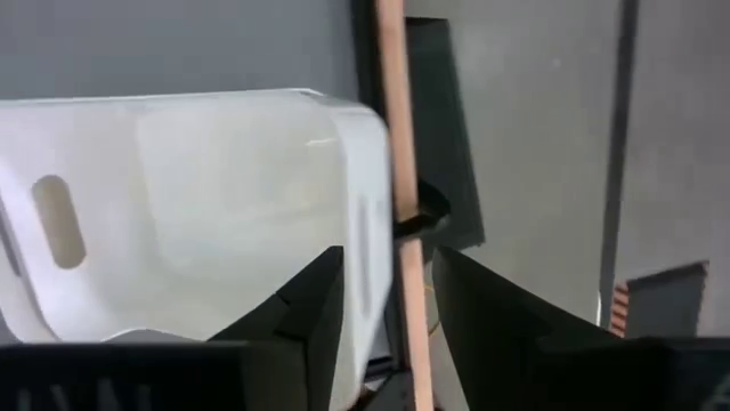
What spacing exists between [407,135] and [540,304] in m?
0.27

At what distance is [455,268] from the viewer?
0.09 metres

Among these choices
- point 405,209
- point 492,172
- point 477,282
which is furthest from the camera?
point 492,172

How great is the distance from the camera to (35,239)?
24.0 centimetres

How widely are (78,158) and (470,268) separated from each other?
0.27m

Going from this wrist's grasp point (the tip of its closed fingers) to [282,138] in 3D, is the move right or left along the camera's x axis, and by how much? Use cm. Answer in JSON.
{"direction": "left", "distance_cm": 6.5}

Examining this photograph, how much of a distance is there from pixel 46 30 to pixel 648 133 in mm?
1797

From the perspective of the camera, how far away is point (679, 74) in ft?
4.64

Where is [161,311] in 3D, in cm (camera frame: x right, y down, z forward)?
(-14.5, 7.7, 26.7)

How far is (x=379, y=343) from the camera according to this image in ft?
1.24

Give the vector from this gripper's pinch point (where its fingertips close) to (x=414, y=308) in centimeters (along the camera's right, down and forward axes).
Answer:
(4.1, 8.5, 25.9)

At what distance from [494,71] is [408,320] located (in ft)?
3.47

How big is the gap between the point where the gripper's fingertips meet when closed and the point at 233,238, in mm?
195

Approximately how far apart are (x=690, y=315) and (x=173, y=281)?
232.4cm

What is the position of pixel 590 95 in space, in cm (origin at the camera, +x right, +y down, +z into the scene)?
(81.3, -38.8, 131.8)

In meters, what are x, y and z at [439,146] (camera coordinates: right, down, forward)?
(0.148, -0.110, 0.716)

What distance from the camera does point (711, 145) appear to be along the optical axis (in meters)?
1.54

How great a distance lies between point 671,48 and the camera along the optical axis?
1377 mm

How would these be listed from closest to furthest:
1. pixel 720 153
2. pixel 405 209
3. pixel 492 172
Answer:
pixel 405 209
pixel 492 172
pixel 720 153

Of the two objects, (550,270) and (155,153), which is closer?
(155,153)

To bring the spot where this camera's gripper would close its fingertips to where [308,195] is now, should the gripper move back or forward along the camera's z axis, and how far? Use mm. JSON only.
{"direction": "forward", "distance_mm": 153}

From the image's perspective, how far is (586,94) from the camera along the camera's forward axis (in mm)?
1312

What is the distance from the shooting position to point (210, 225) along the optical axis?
272 millimetres

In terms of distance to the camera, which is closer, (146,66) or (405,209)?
(146,66)

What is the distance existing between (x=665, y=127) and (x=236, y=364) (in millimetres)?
1899

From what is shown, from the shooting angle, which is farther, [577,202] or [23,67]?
[577,202]

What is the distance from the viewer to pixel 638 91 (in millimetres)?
1381
